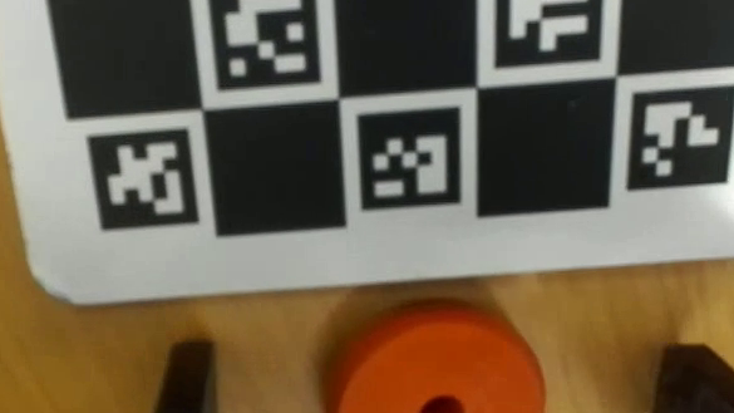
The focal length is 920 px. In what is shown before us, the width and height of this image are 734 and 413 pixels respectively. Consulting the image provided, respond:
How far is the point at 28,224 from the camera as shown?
13.7 centimetres

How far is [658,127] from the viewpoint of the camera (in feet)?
0.466

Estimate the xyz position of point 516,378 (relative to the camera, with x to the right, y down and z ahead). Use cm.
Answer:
(2.5, 2.9, 15.5)

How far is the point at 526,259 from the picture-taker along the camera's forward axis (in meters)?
0.147

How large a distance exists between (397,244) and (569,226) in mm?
26

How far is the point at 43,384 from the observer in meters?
0.153

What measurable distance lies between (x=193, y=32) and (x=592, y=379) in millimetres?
95

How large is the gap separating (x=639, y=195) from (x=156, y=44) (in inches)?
2.98

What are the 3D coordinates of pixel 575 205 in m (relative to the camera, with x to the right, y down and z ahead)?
(0.031, 0.000, 0.145)

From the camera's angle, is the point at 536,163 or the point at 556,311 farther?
the point at 556,311

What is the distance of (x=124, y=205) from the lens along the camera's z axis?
0.452ft

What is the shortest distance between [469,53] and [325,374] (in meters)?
0.061

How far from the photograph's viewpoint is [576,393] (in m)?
0.170

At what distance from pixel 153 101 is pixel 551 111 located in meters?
0.058

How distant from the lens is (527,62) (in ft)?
0.449

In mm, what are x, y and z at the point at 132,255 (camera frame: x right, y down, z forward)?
(-37, 8, 140)

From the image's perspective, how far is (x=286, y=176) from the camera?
0.139 m

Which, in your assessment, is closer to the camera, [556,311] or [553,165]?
[553,165]

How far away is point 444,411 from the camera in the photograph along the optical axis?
15.9 centimetres

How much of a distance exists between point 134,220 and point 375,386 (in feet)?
0.157
